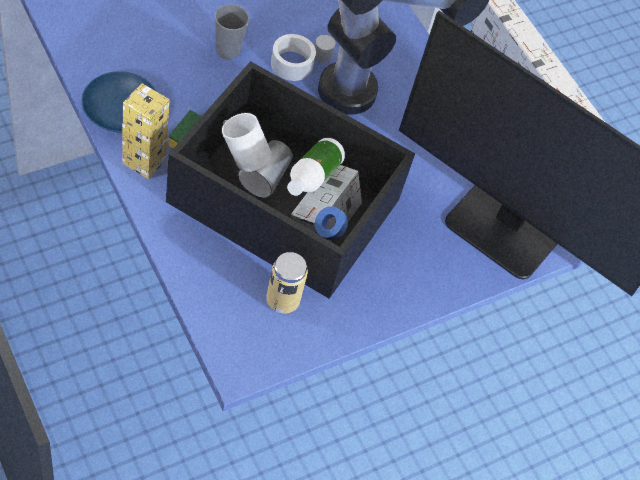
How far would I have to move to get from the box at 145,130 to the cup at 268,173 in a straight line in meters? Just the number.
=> 0.27
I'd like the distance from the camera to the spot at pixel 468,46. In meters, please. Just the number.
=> 2.29
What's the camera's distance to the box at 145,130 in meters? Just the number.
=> 2.39
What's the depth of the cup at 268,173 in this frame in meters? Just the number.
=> 2.48
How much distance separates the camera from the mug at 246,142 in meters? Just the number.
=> 2.41
